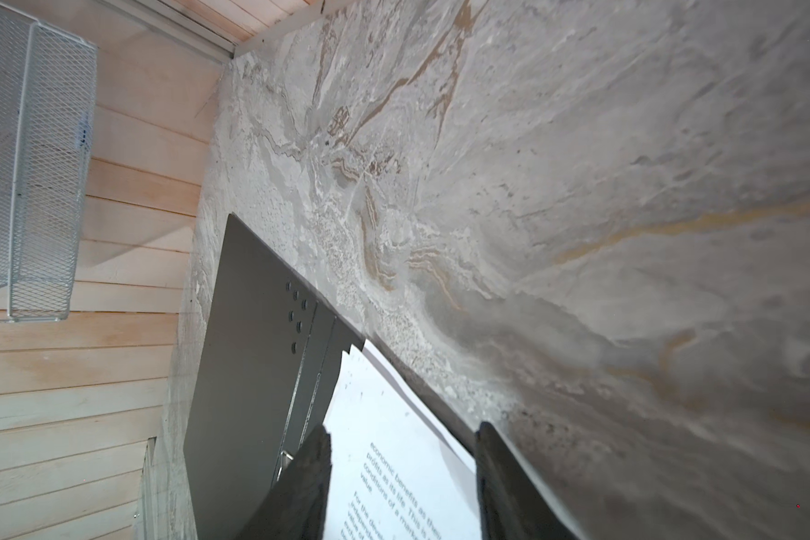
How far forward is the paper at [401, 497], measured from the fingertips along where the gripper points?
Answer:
Around 11 mm to go.
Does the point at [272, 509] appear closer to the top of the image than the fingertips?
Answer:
No.
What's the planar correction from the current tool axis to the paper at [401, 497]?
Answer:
Shift it 3 mm right and 49 mm down.
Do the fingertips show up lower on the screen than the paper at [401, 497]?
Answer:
No.
